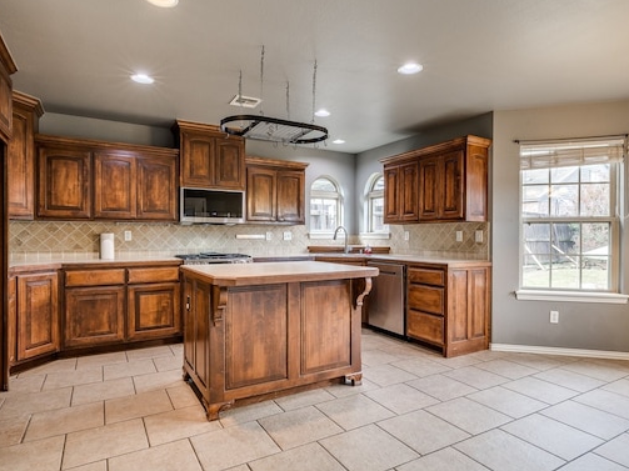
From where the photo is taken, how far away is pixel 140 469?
1973mm

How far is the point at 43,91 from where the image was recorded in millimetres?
3692

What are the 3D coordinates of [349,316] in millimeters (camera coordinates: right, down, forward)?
(273, 639, 3105)

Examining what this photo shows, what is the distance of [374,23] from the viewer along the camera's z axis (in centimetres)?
255

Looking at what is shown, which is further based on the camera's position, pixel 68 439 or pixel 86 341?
pixel 86 341

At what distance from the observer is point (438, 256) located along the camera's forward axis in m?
4.91

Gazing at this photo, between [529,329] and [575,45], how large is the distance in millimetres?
2666

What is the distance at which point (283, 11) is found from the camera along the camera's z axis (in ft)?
7.92

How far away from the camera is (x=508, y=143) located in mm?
4223

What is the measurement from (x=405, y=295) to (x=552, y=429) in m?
2.11

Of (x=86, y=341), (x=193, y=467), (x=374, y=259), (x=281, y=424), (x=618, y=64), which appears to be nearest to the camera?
(x=193, y=467)

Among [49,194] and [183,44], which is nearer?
[183,44]

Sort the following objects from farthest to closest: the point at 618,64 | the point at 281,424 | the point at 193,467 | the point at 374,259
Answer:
the point at 374,259, the point at 618,64, the point at 281,424, the point at 193,467

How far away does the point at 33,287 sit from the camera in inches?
135

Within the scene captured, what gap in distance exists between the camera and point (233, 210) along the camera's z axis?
486 cm

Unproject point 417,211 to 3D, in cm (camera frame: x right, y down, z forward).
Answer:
(122, -28, 477)

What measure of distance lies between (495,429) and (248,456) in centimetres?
150

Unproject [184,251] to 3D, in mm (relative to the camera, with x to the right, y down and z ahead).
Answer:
(-1621, 207, 4918)

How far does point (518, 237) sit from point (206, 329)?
3.29m

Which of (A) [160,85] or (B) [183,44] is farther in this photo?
(A) [160,85]

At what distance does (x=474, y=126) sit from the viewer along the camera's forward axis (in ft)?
14.7

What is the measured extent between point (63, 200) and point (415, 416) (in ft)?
12.7

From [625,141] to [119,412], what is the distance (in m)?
4.93
